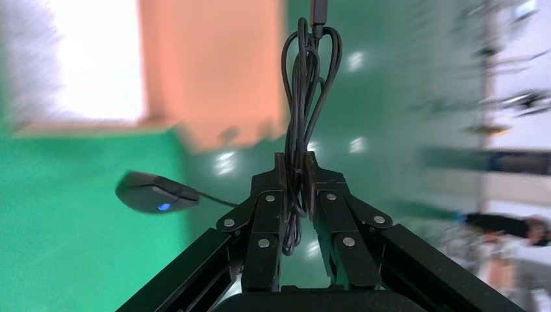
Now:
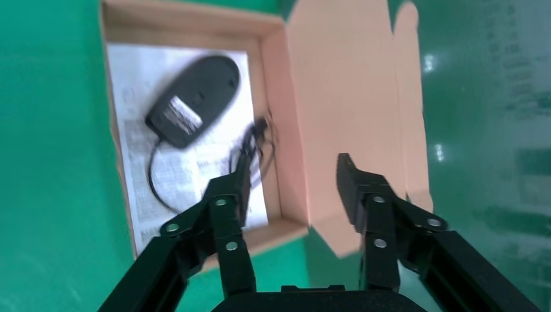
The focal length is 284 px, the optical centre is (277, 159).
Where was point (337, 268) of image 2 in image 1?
[212, 188]
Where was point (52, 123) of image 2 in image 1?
out of view
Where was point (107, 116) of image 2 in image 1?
out of view
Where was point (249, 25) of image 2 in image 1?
out of view
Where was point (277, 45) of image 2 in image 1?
out of view
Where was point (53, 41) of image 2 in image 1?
out of view
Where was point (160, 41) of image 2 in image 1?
out of view
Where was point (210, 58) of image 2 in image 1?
out of view
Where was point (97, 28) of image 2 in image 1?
out of view
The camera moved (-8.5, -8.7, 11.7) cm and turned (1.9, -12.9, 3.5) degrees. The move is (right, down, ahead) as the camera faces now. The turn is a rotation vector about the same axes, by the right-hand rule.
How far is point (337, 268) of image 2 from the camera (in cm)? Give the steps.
In image 1: (212, 188)
Lens distortion: small
Without the rotation = (212, 188) rotated by (-1.9, 12.9, -3.5) degrees = (279, 199)
Disparity in y = 199 - 268 = -69 px
Pixels from centre = 199 - 159 = 40 px
Depth = (focal length * move down - pixels from centre * move ahead) / disparity = (284 * (-8.7) - 40 * 11.7) / (-69) = (-2470.8 - 468) / (-69) = -2938.8 / (-69) = 42.6 cm
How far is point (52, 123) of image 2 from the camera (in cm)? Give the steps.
In image 1: out of view, so can't triangulate
Estimated depth: about 24.1 cm
